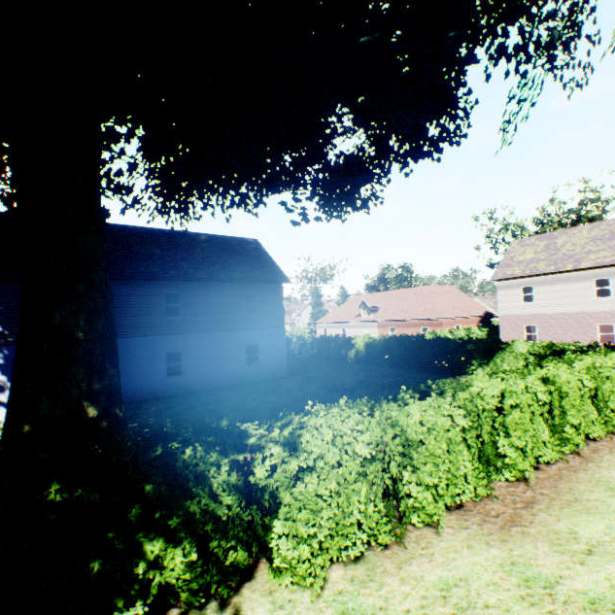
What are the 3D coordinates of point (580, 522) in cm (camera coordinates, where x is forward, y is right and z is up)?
(572, 503, -396)

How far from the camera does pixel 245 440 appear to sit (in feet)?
16.2

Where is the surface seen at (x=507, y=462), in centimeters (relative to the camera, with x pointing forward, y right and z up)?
(703, 453, -352)

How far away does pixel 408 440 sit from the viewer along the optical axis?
5.40 meters

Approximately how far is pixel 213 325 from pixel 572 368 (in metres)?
17.5

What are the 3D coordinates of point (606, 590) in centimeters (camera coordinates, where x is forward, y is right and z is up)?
(432, 417, -395)

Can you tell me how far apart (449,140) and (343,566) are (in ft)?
40.9

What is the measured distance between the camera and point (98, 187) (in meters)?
6.95

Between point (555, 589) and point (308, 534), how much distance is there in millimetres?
3542

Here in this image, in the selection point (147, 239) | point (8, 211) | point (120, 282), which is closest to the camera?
point (8, 211)

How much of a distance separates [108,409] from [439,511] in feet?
22.4

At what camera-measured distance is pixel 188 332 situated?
19.0 metres

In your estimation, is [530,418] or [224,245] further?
[224,245]

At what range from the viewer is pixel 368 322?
44225mm

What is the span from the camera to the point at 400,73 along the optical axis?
9575mm

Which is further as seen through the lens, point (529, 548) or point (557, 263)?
point (557, 263)

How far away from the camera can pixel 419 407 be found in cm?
578

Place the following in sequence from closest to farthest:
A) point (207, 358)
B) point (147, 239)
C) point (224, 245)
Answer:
point (207, 358) < point (147, 239) < point (224, 245)

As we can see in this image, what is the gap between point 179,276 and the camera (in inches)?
737

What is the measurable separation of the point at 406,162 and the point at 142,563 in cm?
1324

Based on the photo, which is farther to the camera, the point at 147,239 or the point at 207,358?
the point at 147,239

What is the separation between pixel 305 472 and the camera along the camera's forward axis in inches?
186

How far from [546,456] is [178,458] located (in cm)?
808
